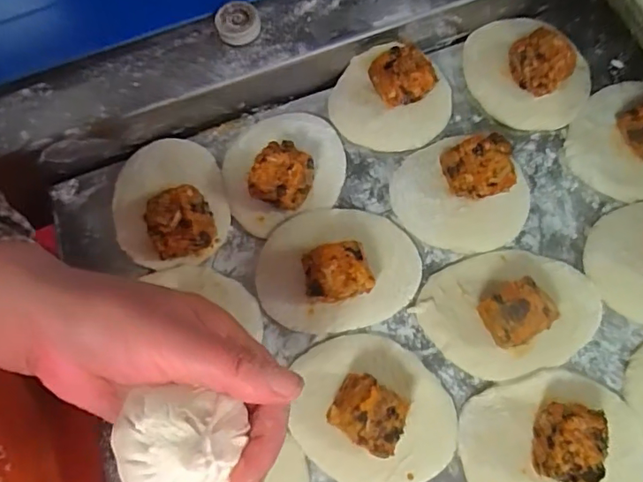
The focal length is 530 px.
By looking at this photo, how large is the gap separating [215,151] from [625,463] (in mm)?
337

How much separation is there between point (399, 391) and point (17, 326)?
205mm

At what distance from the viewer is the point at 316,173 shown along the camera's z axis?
0.372 meters

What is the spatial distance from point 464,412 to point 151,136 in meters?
0.289

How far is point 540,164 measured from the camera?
1.224 ft

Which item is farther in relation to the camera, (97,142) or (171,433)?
(97,142)

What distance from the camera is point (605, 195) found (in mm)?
356

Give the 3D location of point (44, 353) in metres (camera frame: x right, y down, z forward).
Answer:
(-0.116, 0.047, 0.228)

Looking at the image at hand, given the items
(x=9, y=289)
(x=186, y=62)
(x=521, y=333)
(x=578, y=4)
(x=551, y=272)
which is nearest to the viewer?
(x=9, y=289)

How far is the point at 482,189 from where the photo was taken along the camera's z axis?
34.1 cm

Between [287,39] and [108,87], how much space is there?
0.131 metres

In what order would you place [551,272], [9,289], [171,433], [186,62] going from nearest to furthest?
[171,433]
[9,289]
[551,272]
[186,62]

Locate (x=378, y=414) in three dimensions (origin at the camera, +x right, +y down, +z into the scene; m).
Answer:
(0.032, 0.097, 0.292)

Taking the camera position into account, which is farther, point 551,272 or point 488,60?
point 488,60

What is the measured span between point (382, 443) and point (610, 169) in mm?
241

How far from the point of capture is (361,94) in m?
0.390

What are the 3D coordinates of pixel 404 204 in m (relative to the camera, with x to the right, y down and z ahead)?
(0.058, -0.026, 0.363)

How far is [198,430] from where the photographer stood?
0.201m

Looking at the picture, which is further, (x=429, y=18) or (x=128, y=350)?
(x=429, y=18)

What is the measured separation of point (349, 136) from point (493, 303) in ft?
0.519

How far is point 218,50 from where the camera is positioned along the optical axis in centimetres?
37.9

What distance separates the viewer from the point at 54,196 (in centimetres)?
39.8

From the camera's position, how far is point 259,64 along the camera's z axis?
0.374 meters
